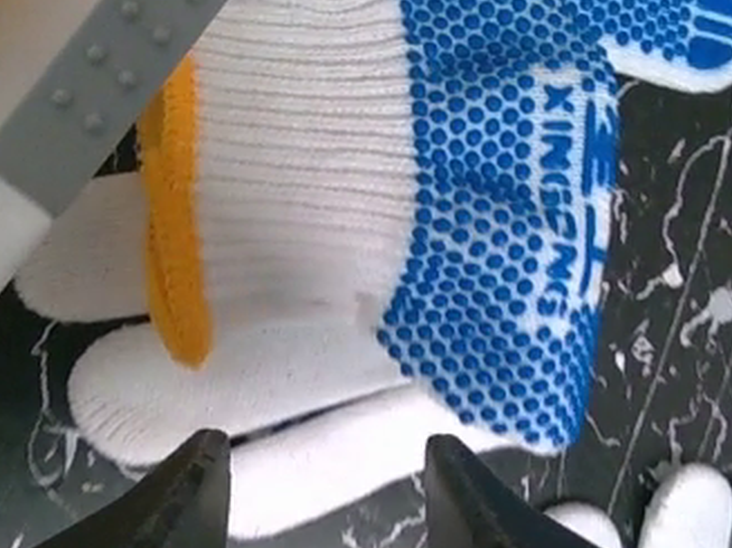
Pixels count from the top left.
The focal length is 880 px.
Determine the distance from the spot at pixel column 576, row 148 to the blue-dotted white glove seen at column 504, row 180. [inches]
0.6 inches
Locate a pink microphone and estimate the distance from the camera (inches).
Not in this picture
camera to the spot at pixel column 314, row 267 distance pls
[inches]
6.8 inches
